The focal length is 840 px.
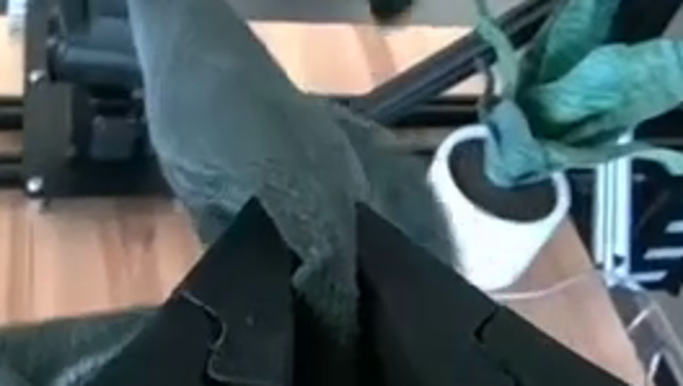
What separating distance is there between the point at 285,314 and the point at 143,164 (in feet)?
1.771

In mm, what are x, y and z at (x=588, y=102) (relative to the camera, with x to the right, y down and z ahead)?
(146, -56, 516)

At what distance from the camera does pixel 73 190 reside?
22.68 inches

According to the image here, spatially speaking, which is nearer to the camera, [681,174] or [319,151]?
[319,151]

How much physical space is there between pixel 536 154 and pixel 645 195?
284mm

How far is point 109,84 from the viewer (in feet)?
1.780

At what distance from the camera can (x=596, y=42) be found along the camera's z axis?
1.769 feet

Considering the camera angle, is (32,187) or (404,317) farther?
(32,187)

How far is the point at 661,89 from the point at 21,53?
0.477 m

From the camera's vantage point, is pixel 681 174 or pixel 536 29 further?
pixel 681 174

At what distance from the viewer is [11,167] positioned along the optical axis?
1.901 feet

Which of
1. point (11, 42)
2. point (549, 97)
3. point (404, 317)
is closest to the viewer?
point (404, 317)

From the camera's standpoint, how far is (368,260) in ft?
0.289

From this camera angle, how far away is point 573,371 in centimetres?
6.8

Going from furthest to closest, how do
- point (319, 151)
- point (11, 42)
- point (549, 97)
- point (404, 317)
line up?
point (11, 42), point (549, 97), point (319, 151), point (404, 317)

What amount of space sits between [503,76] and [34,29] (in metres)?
0.364

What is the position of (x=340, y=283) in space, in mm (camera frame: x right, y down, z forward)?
(0, 9, 88)

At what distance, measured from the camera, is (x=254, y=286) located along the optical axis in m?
0.079

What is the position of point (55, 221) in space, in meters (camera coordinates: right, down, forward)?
(-0.201, 0.020, 0.577)

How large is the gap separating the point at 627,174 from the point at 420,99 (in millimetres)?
173

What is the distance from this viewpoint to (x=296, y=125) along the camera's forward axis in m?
0.106

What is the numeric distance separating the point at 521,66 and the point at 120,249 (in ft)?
0.963

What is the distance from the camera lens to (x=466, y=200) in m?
0.589
